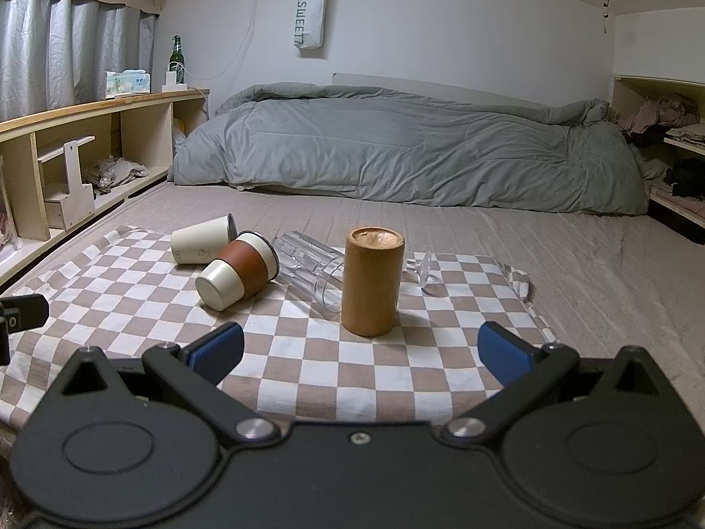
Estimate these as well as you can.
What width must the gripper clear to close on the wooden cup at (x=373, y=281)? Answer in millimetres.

About 69 millimetres across.

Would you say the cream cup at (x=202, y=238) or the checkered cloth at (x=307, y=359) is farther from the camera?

The cream cup lies farther out.

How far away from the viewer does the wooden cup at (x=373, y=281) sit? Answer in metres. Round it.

About 0.41 metres.

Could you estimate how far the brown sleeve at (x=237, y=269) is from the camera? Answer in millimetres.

It's roughly 452 millimetres from the lens.

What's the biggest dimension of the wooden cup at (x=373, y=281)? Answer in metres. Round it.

Roughly 0.14 metres at its longest.

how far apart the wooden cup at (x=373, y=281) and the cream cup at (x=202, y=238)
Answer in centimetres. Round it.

Just about 29 centimetres.

